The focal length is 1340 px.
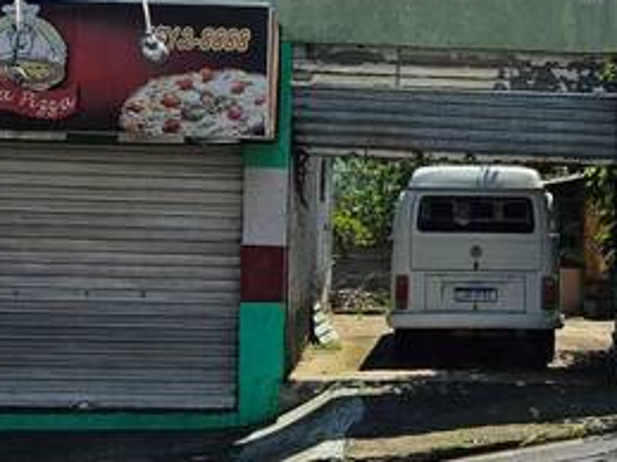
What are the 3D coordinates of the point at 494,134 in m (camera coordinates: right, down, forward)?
(1.60, -0.83, 11.46)

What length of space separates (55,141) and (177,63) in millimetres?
1655

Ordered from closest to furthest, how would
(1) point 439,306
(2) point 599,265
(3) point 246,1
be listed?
(3) point 246,1 → (1) point 439,306 → (2) point 599,265

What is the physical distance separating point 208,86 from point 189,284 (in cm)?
200

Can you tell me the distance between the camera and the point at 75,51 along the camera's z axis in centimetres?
1063

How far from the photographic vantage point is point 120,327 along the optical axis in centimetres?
1181

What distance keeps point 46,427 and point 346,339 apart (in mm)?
5335

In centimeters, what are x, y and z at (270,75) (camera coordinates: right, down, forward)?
(-30, -124, 1067)

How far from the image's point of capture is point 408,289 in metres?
13.7

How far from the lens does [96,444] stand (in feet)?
37.0

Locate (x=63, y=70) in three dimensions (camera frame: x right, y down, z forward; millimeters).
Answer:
(-1884, -1251, 10631)

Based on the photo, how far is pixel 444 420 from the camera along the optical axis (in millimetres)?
10232

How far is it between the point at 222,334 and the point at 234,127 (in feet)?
6.74

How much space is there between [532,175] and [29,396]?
559 cm

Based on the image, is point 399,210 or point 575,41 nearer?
point 575,41

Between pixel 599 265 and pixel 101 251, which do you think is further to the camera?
pixel 599 265

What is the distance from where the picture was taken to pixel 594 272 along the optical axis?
72.9 ft

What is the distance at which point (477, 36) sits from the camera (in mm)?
11459

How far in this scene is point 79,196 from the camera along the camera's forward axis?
38.6ft

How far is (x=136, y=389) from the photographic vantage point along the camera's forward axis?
38.8ft

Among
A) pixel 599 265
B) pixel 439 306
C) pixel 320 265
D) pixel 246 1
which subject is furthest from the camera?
pixel 599 265

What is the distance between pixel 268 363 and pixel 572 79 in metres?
3.58

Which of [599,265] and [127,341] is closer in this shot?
[127,341]
